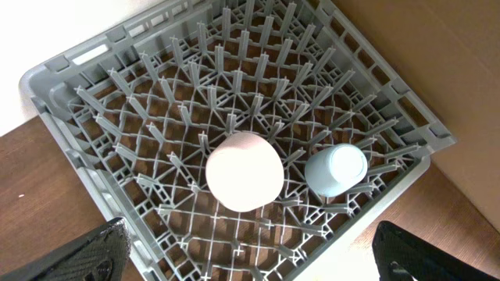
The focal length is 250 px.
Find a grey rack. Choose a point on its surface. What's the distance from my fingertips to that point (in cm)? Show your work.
Where the fingertips would meet: at (247, 232), depth ~ 9.5 cm
Grey rack: at (211, 69), depth ~ 48.7 cm
Ahead = object depth - fingertip depth = 48.7 - 9.5 = 39.2 cm
Right of the fingertips ~ -7.0 cm
Down from the fingertips ~ -17.0 cm
Distance = sqrt(ahead**2 + right**2 + down**2) = sqrt(39.2**2 + (-7.0)**2 + (-17.0)**2) = 43.3 cm
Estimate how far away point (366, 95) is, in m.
0.50
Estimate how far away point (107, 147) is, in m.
0.43
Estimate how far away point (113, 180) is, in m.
0.41
